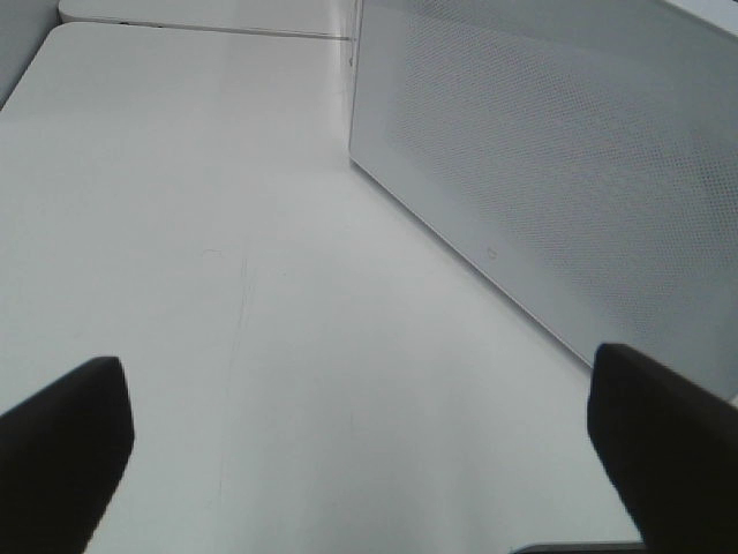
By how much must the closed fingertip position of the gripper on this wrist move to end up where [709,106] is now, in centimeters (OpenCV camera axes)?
(16.4, -10.1, 15.4)

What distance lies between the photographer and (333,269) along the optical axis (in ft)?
1.546

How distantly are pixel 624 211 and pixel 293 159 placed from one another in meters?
0.319

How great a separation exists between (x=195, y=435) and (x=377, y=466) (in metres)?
0.120

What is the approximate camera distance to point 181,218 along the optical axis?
49.5 cm

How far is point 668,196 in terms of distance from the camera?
312 mm

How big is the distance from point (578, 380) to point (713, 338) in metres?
0.115

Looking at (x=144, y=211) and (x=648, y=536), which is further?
(x=144, y=211)

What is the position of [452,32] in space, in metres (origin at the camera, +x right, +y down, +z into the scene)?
(0.057, -0.145, 0.379)

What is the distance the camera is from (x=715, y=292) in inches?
12.29

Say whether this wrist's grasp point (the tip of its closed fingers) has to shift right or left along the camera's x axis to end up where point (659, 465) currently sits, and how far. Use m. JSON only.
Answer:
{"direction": "right", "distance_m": 0.050}

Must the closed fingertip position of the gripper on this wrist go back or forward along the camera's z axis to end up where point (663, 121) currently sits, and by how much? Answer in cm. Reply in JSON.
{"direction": "forward", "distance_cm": 17.5}

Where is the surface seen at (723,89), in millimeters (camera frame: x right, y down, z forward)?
(166, -75, 267)

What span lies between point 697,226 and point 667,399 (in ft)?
0.813

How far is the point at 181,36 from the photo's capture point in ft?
2.236

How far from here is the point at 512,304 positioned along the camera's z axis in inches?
18.25

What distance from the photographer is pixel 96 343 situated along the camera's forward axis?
1.347 ft

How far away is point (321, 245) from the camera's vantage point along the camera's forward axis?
488 millimetres

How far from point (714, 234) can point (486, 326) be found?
0.184 meters

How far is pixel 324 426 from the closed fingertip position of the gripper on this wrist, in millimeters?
278

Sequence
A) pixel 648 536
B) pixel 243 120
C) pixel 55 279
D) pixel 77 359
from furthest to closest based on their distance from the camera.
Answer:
pixel 243 120
pixel 55 279
pixel 77 359
pixel 648 536

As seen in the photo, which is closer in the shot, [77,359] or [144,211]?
[77,359]

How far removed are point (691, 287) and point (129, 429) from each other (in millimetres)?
308

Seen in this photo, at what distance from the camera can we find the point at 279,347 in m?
0.419

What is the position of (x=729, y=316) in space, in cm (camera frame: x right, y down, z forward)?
(19.7, 3.5, 31.2)

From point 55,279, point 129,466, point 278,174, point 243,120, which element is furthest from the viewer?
point 243,120

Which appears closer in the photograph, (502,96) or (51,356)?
(502,96)
